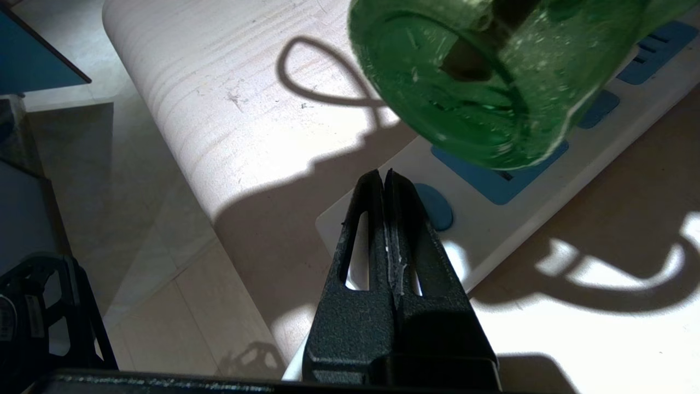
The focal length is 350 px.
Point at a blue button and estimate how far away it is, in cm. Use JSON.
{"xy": [435, 205], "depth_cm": 13.1}
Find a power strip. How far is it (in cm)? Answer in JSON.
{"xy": [493, 219], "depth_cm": 12.7}
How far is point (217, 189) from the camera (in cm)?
20.1
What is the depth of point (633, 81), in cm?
13.6
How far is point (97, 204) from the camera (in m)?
1.049
